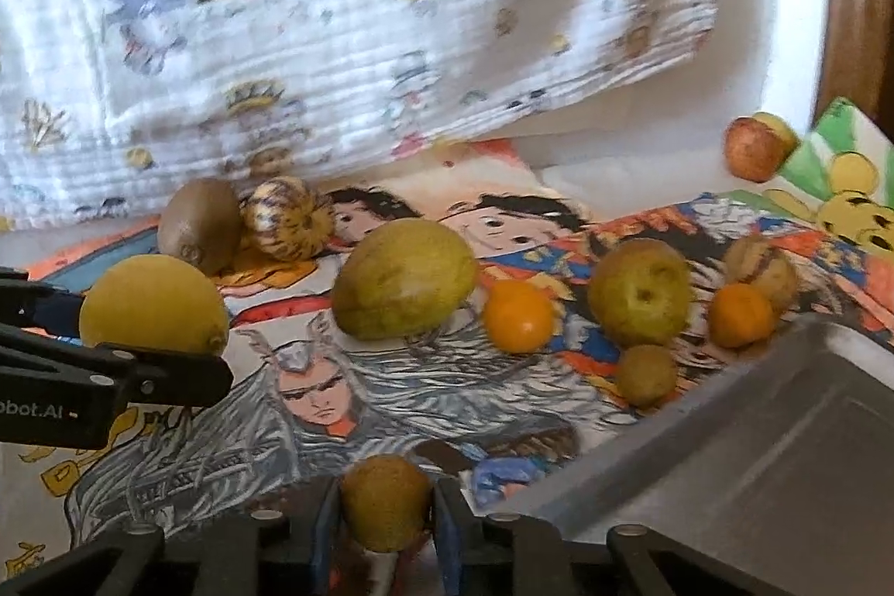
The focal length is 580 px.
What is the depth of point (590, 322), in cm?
28.4
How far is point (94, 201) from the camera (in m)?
0.33
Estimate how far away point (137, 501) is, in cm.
19.1
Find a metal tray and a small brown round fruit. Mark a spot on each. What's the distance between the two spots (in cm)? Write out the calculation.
Metal tray: at (824, 468), depth ≈ 19.3 cm
Small brown round fruit: at (385, 492), depth ≈ 13.1 cm
Offset in the image plane ≈ 19.0 cm
Depth offset = 19.3 - 13.1 = 6.2 cm
Total distance = sqrt(offset in the image plane^2 + depth offset^2) = sqrt(19.0^2 + 6.2^2) = 20.0 cm
